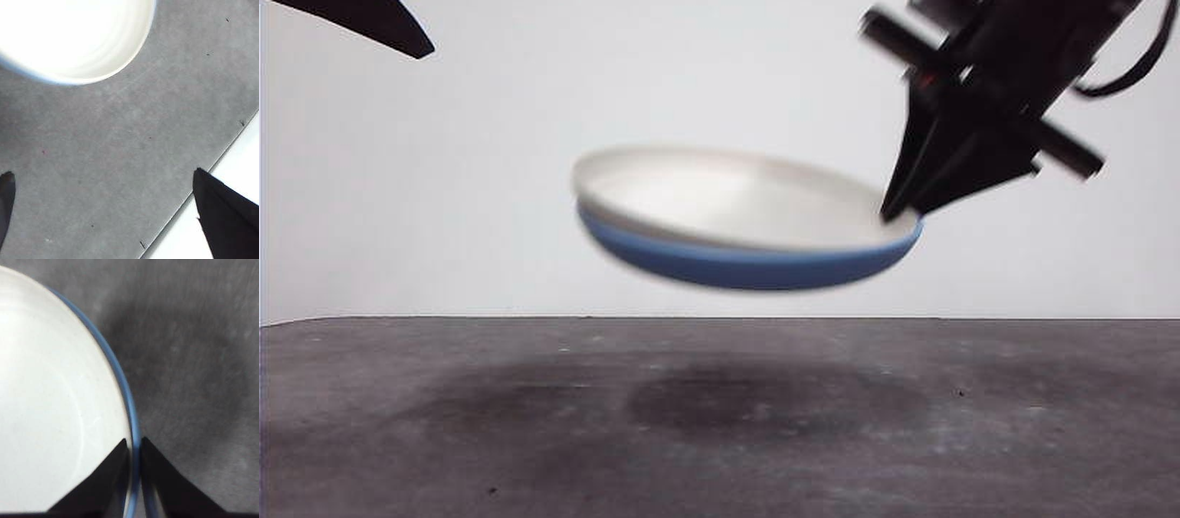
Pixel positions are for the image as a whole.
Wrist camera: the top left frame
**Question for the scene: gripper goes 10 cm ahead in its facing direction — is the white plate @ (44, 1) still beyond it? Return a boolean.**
True

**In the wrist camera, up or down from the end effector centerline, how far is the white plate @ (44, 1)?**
Up: 5.3 cm.

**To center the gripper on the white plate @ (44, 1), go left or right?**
Left.

